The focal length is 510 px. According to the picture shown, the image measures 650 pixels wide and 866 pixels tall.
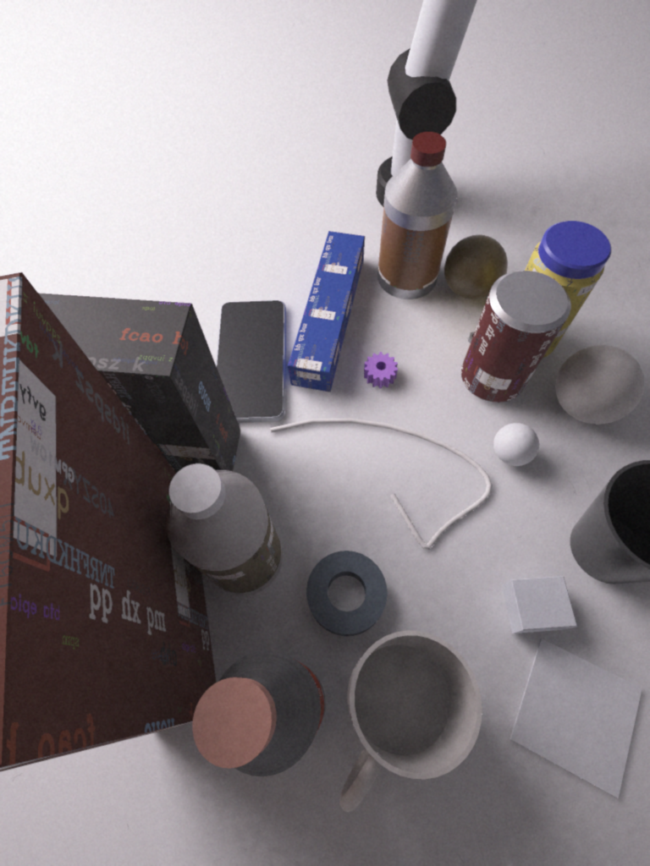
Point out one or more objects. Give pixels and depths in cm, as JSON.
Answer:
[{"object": "ball", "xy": [600, 384], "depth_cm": 44.5}]

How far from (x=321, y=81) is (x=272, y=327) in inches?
18.75

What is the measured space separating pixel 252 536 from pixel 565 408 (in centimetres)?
32.7

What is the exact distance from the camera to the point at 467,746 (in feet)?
1.005

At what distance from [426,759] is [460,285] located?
0.433 metres

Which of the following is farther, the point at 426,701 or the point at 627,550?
the point at 426,701

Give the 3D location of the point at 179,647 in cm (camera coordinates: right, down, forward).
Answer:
(-9.4, 13.9, 32.9)

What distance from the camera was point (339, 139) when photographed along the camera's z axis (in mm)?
709

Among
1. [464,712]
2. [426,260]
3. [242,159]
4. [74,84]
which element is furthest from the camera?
[74,84]

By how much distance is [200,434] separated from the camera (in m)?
0.383

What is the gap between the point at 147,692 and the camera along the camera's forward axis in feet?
0.842

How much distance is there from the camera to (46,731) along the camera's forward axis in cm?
16.4

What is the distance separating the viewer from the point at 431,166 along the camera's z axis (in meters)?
0.451

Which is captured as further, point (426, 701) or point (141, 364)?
point (426, 701)

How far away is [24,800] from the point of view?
37.5cm

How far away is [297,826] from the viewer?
36.4 cm

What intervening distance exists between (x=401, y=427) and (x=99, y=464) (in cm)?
30.7

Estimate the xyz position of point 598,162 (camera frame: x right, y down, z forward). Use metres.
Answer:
(0.364, -0.359, 0.674)
